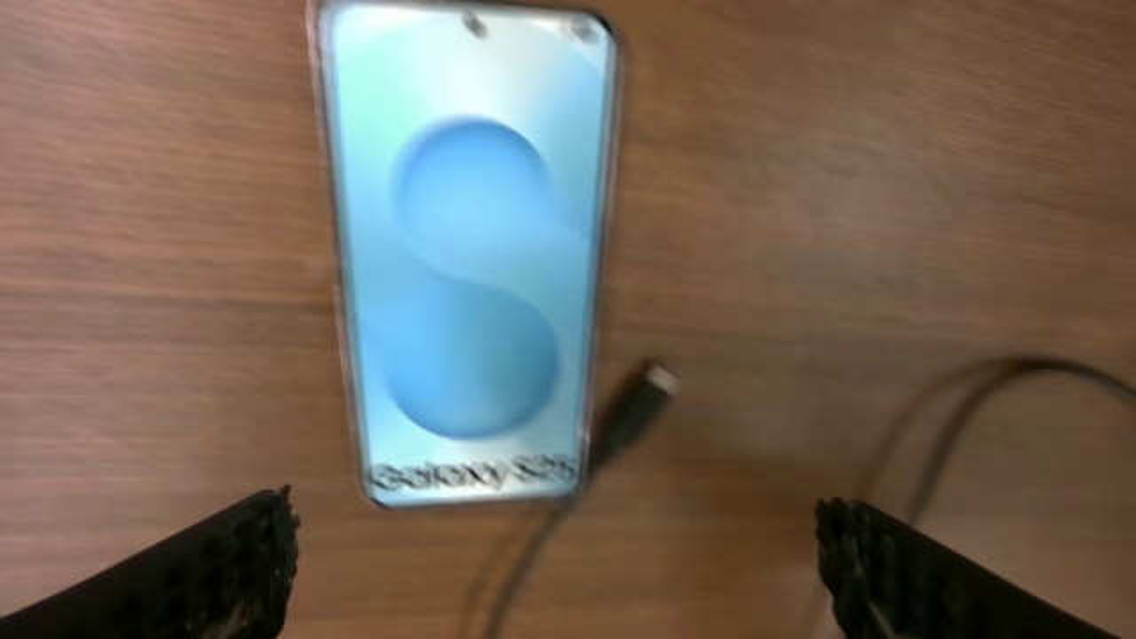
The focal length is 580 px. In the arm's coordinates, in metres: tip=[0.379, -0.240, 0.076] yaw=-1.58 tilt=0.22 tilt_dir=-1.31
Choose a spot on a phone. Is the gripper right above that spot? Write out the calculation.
Phone: pixel (471, 87)
Going straight down, the gripper lands at: (506, 330)
Error right in the image ≈ -0.007 m
Error up in the image ≈ 0.067 m
Image right, in the arm's axes = (cos(yaw), sin(yaw)) = (cos(-1.58), sin(-1.58)) = (-0.009, -1.000)
Image up, in the arm's axes = (-sin(yaw), cos(yaw)) = (1.000, -0.009)
Move = error right × image right + error up × image up = -0.007 × (-0.009, -1.000) + 0.067 × (1.000, -0.009) = (0.067, 0.006) m
Goal = tip + move = (0.379, -0.240) + (0.067, 0.006) = (0.446, -0.234) m
Distance to move = √(0.067² + 0.006²) = 0.067 m
Lined up (within 0.02 m)? 0.067 ≥ 0.02, so no
